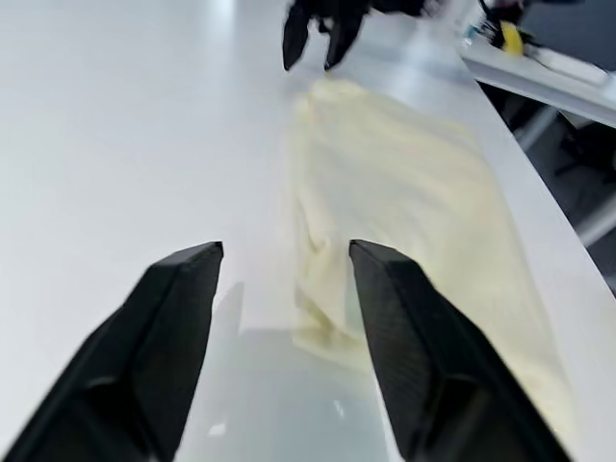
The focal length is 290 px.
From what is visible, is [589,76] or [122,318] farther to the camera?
[589,76]

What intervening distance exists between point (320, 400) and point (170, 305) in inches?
3.28

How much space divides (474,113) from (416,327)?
0.459 metres

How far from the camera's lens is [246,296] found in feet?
0.480

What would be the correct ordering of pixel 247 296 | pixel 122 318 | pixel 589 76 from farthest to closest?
1. pixel 589 76
2. pixel 247 296
3. pixel 122 318

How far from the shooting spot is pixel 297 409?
0.116 meters

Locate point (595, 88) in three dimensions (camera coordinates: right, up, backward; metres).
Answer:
(0.874, 0.473, -0.865)

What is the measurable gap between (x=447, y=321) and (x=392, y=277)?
0.015m

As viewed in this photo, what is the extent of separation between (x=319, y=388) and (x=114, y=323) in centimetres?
9.0

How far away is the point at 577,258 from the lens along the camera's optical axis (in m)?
0.227

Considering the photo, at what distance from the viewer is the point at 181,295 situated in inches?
2.71

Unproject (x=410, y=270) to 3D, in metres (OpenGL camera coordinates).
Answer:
(0.025, -0.007, -0.071)

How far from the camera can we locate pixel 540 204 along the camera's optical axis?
270 millimetres

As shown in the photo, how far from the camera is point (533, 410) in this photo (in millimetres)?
50

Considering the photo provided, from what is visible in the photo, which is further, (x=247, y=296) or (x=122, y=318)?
(x=247, y=296)

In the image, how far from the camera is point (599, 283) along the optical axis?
0.694 feet

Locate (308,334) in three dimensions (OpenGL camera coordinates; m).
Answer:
(0.000, -0.043, -0.137)

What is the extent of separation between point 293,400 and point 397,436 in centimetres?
5.9

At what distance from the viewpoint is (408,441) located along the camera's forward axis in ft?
0.209

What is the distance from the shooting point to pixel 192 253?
0.285 feet

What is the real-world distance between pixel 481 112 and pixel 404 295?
0.473 meters

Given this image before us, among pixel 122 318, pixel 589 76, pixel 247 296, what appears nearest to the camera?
pixel 122 318
